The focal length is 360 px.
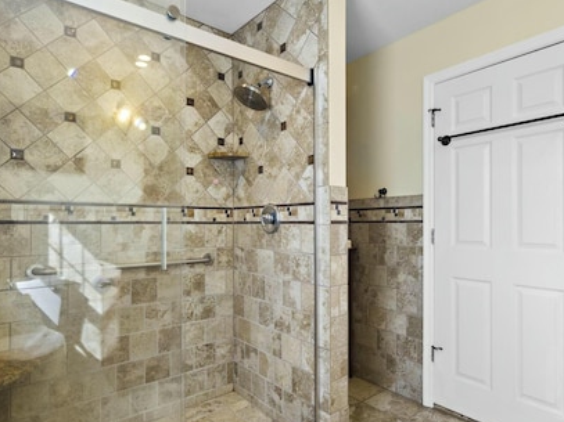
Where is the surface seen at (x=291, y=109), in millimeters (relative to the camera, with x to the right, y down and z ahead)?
(47, -549, 1991)

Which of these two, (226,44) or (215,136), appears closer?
(226,44)

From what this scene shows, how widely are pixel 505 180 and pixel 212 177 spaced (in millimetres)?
1707

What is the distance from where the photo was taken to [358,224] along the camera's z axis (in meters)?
2.68

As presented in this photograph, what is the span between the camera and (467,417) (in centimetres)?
207

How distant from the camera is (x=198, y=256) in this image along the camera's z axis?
231 cm

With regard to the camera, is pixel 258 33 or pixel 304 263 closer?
pixel 304 263

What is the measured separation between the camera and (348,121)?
109 inches

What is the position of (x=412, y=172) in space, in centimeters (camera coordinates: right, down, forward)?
(83, -25, 236)

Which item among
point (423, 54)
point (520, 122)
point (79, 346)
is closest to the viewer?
point (79, 346)

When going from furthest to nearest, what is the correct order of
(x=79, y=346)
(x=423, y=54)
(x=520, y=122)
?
(x=423, y=54) > (x=520, y=122) > (x=79, y=346)

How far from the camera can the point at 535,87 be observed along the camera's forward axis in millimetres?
1891

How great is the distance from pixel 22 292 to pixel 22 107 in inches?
31.6

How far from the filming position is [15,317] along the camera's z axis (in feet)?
4.84

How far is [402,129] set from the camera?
243 centimetres

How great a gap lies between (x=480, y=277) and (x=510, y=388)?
23.2 inches

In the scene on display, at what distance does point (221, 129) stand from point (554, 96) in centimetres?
184

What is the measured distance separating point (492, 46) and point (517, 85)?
0.89ft

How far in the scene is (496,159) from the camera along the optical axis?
201 cm

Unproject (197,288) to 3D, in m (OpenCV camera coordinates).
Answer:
(-0.55, 0.51, 2.29)

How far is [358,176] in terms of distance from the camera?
268 cm

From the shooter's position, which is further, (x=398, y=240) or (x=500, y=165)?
(x=398, y=240)

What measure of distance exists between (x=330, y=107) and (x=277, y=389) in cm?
158
